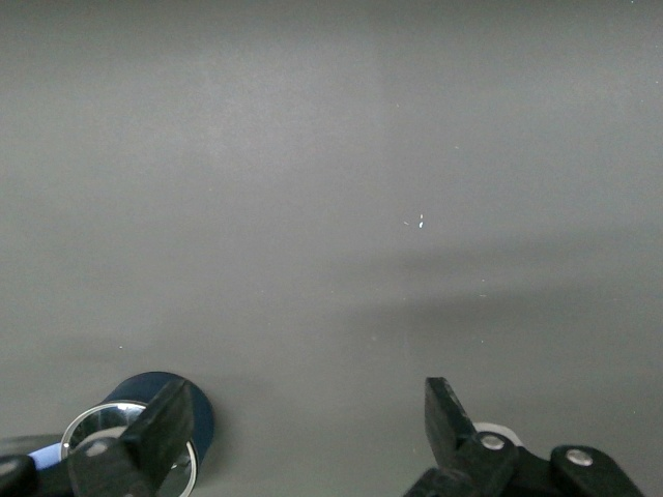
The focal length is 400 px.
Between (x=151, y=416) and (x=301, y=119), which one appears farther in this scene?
(x=301, y=119)

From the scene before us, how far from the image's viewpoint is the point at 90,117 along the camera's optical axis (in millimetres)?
492

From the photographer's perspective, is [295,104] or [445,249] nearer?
[295,104]

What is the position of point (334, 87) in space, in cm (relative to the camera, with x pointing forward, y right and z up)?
(47.8, -0.1, 19.7)

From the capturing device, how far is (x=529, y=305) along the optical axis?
0.529m

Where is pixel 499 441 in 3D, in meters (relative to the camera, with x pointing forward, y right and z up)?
(0.102, 0.042, -0.049)

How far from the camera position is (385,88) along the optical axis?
476 millimetres

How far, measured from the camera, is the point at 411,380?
556 millimetres

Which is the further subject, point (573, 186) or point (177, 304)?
point (177, 304)

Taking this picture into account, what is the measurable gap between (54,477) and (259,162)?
43.1 centimetres

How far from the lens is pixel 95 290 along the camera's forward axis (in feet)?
1.768

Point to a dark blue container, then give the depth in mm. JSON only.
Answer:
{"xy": [202, 409], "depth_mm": 549}

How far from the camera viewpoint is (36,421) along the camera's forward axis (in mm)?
583

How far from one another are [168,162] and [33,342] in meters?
0.325

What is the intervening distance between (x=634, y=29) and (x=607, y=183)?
17.4cm

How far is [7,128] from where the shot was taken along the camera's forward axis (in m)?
0.497

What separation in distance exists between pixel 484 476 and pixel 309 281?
44.2 centimetres

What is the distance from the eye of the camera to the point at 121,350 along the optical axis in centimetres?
55.6
